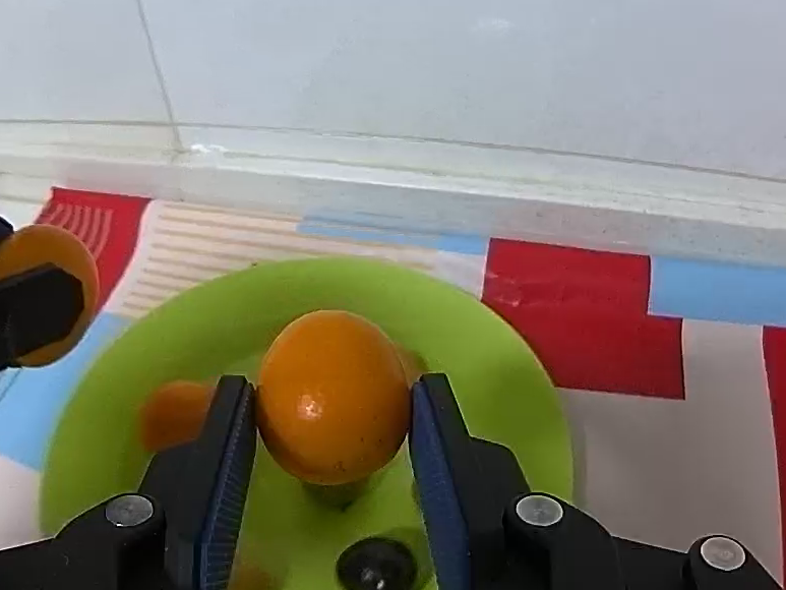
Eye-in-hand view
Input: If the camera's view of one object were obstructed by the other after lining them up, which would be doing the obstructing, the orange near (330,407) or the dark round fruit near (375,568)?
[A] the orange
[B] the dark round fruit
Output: [A]
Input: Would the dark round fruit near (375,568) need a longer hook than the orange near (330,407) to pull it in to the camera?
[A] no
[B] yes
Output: [B]
